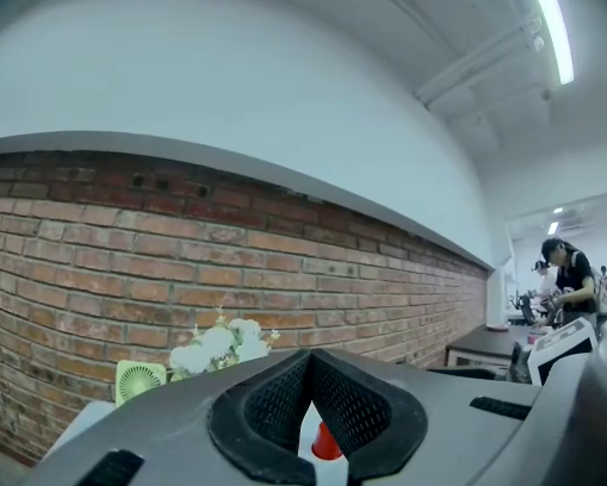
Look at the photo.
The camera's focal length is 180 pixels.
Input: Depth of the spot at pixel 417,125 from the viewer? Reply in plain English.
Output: The camera is separated from the spot at pixel 417,125 by 99.2 centimeters.
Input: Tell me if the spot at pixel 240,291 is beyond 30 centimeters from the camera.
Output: Yes
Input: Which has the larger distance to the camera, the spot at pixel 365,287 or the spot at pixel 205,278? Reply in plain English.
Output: Of the pair the spot at pixel 365,287 and the spot at pixel 205,278, the one farther out is the spot at pixel 365,287.
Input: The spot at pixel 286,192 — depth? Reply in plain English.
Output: From the viewpoint of this photo, the spot at pixel 286,192 is 60.3 centimeters away.
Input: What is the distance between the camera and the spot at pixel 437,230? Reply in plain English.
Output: From the viewpoint of this photo, the spot at pixel 437,230 is 78.0 centimeters away.
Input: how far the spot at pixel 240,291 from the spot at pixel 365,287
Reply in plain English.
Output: As the crow flies, the spot at pixel 240,291 to the spot at pixel 365,287 is 46.9 centimeters.
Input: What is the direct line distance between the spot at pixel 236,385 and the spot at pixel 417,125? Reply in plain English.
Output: The direct distance between the spot at pixel 236,385 and the spot at pixel 417,125 works out to 149.4 centimeters.
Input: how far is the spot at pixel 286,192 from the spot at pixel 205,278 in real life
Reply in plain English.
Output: distance from the spot at pixel 205,278 to the spot at pixel 286,192 is roughly 36.9 centimeters
